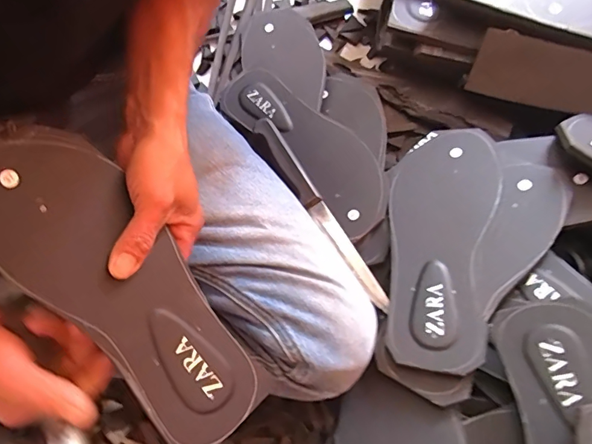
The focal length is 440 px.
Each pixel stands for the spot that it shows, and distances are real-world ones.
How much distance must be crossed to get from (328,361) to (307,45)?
38.9 centimetres

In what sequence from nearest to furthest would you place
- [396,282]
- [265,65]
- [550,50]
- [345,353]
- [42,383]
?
[42,383], [345,353], [396,282], [550,50], [265,65]

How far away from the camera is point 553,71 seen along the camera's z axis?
1.605ft

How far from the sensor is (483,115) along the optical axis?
20.55 inches

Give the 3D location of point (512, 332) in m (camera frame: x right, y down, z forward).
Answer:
(0.172, 0.087, 0.367)

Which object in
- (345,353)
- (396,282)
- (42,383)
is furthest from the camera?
(396,282)

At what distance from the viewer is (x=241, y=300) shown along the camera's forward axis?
0.36 meters

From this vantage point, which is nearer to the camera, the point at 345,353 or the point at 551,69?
the point at 345,353

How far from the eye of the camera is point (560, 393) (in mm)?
341

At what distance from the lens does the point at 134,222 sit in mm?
295

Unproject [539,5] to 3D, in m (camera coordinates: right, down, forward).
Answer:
(0.263, -0.237, 0.477)

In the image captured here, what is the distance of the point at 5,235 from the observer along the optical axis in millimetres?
270

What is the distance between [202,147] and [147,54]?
96 mm

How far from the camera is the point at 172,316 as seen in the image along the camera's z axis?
0.32 m

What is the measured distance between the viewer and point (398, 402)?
0.40 metres

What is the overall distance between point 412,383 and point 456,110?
0.33 metres

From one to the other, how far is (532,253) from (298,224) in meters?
0.21

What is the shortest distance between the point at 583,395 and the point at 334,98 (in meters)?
0.39

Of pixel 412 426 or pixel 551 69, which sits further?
pixel 551 69

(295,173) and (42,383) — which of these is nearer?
(42,383)

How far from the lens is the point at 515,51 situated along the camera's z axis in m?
0.50

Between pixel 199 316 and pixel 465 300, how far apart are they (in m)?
0.23

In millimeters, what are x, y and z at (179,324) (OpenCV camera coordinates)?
(-85, 73, 315)
